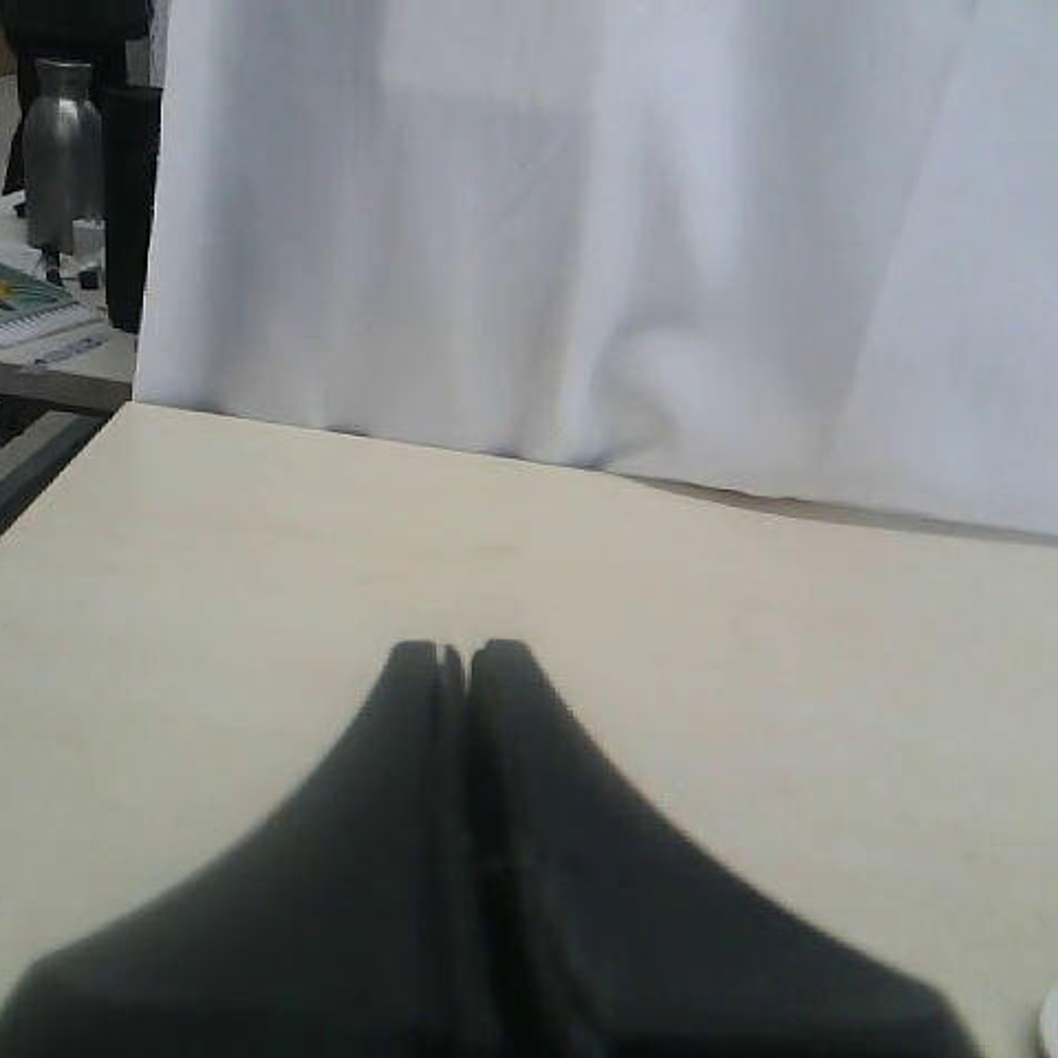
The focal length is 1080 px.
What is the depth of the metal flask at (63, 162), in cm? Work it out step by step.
Actual size ≈ 15.1 cm
Edge pixels: (63, 60), (63, 252)
Apparent size = 252 - 60 = 192 px
Depth = focal length · actual size / apparent size = 1080 · 15.1 / 192 = 84.9 cm
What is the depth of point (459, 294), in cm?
62.6
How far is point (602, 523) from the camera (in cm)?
60.7
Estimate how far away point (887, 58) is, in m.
0.563
